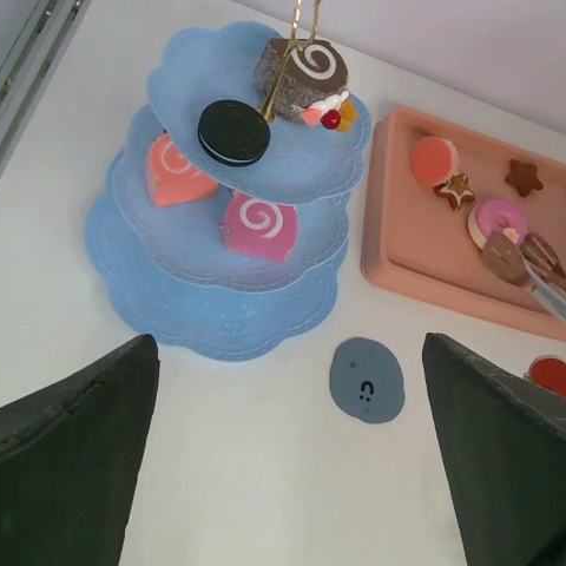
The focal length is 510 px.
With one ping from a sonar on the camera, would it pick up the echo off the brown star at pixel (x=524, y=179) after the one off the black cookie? yes
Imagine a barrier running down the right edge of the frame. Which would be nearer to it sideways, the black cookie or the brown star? the brown star
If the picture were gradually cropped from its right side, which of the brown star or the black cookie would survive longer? the black cookie
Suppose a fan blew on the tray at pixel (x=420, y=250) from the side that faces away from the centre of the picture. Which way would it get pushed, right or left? left
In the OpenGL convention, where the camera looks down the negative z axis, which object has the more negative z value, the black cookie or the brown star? the brown star
